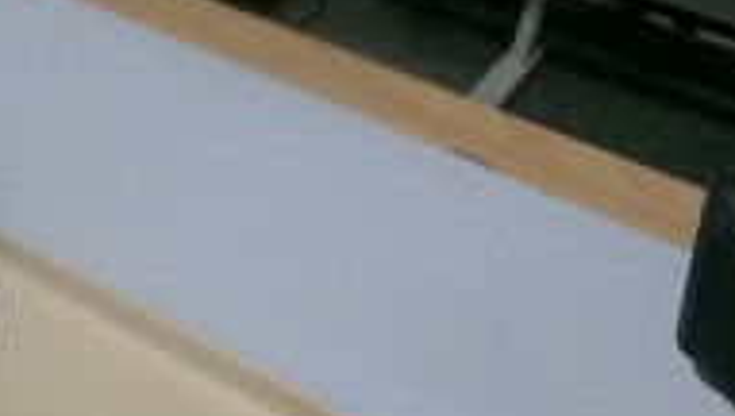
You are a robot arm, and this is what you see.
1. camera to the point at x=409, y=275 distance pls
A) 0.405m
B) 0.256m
A
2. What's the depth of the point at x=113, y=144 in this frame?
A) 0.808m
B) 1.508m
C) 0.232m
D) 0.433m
D
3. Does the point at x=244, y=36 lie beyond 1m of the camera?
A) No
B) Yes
A
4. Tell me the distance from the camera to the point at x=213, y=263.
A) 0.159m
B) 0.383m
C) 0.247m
B
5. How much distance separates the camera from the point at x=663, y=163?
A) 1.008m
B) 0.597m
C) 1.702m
C
